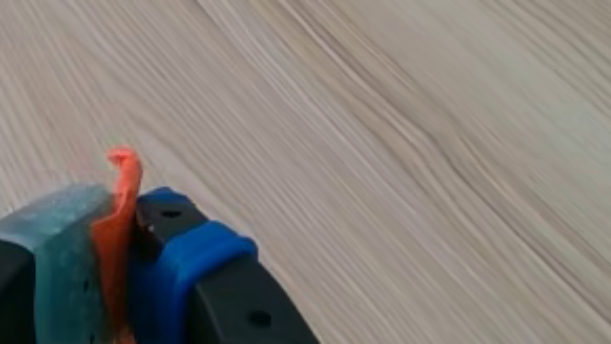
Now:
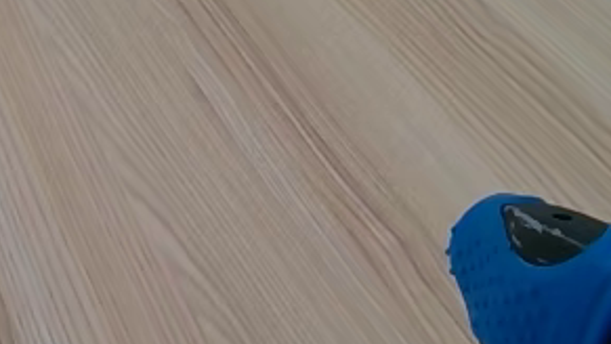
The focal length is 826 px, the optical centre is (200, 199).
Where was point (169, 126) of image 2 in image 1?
[165, 44]
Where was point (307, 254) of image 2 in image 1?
[329, 163]
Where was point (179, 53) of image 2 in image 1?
out of view
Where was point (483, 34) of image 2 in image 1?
out of view
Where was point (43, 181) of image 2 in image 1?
[36, 119]
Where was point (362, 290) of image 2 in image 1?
[393, 194]
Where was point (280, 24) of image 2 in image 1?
out of view
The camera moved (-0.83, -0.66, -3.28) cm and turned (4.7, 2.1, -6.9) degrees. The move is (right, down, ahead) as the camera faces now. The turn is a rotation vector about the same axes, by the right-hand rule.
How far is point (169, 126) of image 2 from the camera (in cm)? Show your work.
In image 1: (165, 44)
Lens distortion: small
With the camera's turn undone = (165, 44) rotated by (-4.7, -2.1, 6.9) degrees = (150, 108)
Parallax in x = 150 - 169 = -19 px
Pixels from centre = 150 - 200 = -50 px
Depth = (focal length · move right - pixels from centre · move ahead) / parallax = (826 · (-0.83) - (-50) · (-3.28)) / (-19) = (-685.58 - 164) / (-19) = -849.58 / (-19) = 44.7 cm
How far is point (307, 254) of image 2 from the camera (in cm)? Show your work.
In image 1: (329, 163)
Lens distortion: small
With the camera's turn undone = (329, 163) rotated by (-4.7, -2.1, 6.9) degrees = (298, 245)
Parallax in x = 298 - 307 = -9 px, too small to triangulate
Depth ≈ 39.0 cm
